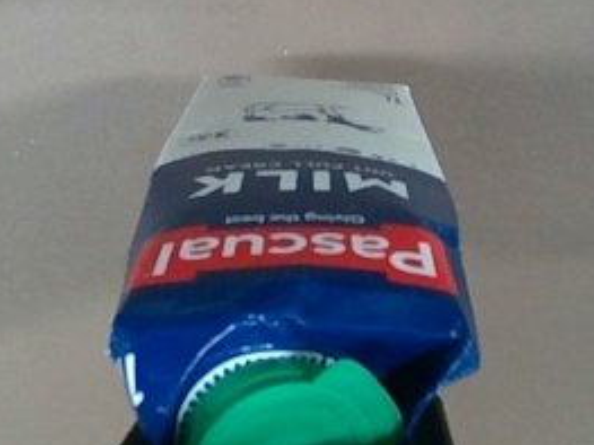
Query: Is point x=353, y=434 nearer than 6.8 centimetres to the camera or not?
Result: no
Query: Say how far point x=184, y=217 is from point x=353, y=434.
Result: About 5.6 centimetres.
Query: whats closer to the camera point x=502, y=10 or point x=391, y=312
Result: The closer one is point x=391, y=312.
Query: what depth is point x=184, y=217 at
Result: It's roughly 16.9 centimetres from the lens.
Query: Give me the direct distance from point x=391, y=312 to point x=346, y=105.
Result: ~11.4 centimetres
